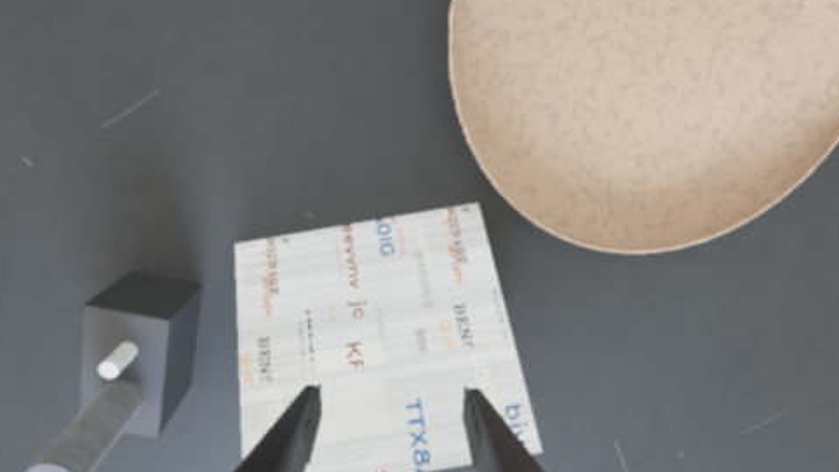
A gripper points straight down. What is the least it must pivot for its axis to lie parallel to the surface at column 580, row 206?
69 deg
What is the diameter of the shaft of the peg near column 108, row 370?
0.3 inches
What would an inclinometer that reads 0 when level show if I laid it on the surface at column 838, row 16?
24 deg
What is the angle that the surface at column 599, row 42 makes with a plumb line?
90 deg
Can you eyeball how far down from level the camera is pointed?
74 deg
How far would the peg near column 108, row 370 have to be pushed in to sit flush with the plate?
0.8 inches
